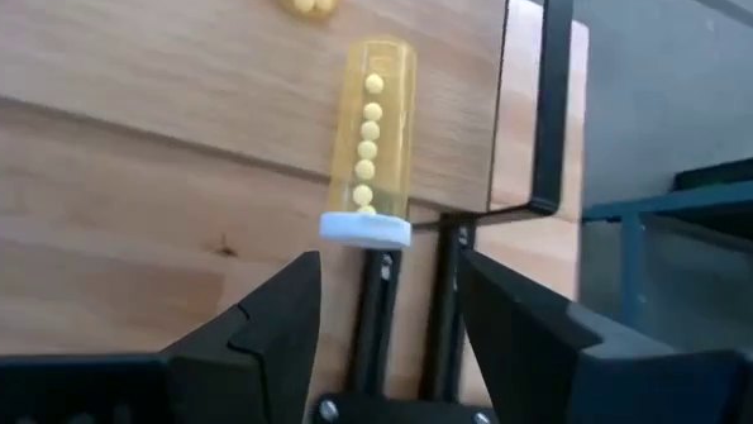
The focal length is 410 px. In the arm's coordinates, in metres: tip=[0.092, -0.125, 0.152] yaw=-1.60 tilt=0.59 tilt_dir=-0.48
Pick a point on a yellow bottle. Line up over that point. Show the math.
Yellow bottle: at (365, 222)
Where the gripper would land: (302, 265)
Offset right in the image ≈ -0.006 m (measured in the arm's xy plane; from this camera angle, the point appears right of the landing spot)
Offset up in the image ≈ 0.013 m
Image right, in the arm's axes = (cos(yaw), sin(yaw)) = (cos(-1.60), sin(-1.60)) = (-0.029, -1.000)
Image up, in the arm's axes = (-sin(yaw), cos(yaw)) = (1.000, -0.029)
Move = offset right × image right + offset up × image up = -0.006 × (-0.029, -1.000) + 0.013 × (1.000, -0.029) = (0.013, 0.006) m
New position = tip + move = (0.092, -0.125) + (0.013, 0.006) = (0.105, -0.119) m
Distance to move = √(0.013² + 0.006²) = 0.014 m
Lined up before moving (within 0.02 m)? 0.014 < 0.02, so yes
